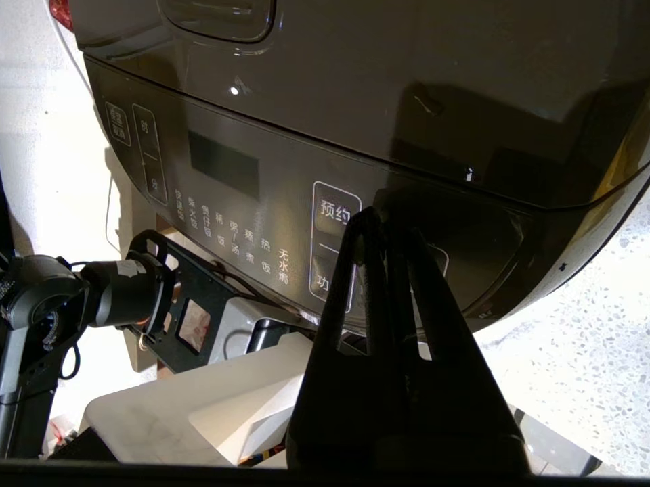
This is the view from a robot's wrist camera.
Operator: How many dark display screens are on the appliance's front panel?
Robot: There is one display screen on the front panel.
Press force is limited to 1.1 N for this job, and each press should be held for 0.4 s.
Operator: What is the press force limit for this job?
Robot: 1.1 N
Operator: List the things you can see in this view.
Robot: A dark glossy appliance with a control panel, a black gripper, another robot arm, a white box-like object and a speckled pale surface.
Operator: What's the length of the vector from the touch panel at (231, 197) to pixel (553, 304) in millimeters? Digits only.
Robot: 235
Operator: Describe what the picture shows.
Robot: A black gripper reaches toward the front panel of a shiny dark cooking appliance with Chinese labels, while another robot arm is visible at the left.
